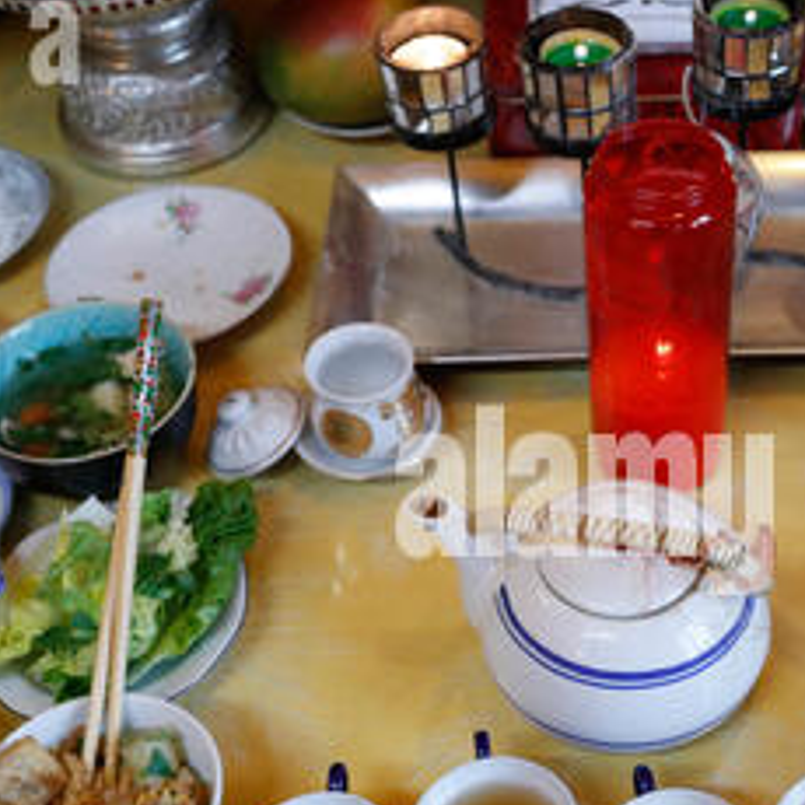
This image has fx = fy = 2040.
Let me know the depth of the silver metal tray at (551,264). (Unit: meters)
1.125 m
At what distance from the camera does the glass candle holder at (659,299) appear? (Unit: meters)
0.940 m
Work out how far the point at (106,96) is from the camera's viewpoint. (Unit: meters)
1.193 m
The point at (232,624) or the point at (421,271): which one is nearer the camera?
the point at (232,624)
